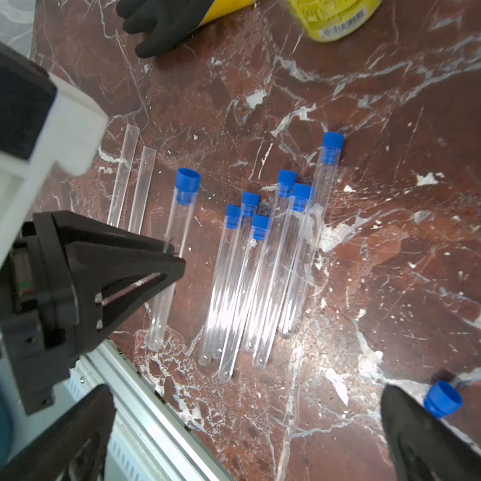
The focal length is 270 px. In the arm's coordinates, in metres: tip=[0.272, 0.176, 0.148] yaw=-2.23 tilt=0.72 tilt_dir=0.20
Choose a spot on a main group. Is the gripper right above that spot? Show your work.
Main group: at (255, 283)
Spot straight below the gripper: (344, 309)
Offset right in the picture ≈ -0.079 m
Offset up in the picture ≈ 0.012 m
Picture right, in the arm's axes = (cos(yaw), sin(yaw)) = (cos(-2.23), sin(-2.23)) = (-0.612, -0.790)
Picture up, in the arm's axes = (-sin(yaw), cos(yaw)) = (0.790, -0.612)
Move = offset right * picture right + offset up * picture up = -0.079 * (-0.612, -0.790) + 0.012 * (0.790, -0.612) = (0.058, 0.055) m
New position = tip + move = (0.272, 0.176) + (0.058, 0.055) = (0.330, 0.231) m
Length of the move = sqrt(0.058^2 + 0.055^2) = 0.080 m
Lined up (within 0.02 m)? 0.080 >= 0.02, so no
